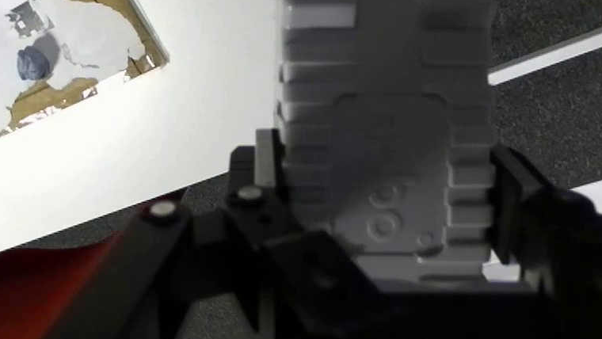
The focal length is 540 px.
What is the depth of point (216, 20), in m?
0.454
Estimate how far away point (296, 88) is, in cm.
13.8
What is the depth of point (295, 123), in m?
0.139
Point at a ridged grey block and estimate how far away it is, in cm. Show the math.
Location: (386, 9)
Edge pixels: (276, 102), (491, 103)
Apparent size = √((491 − 276)² + (103 − 102)²) = 215 px
Actual size ≈ 5.5 cm
Distance = focal length × actual size ÷ apparent size = 540 × 5.5 ÷ 215 = 13.8 cm
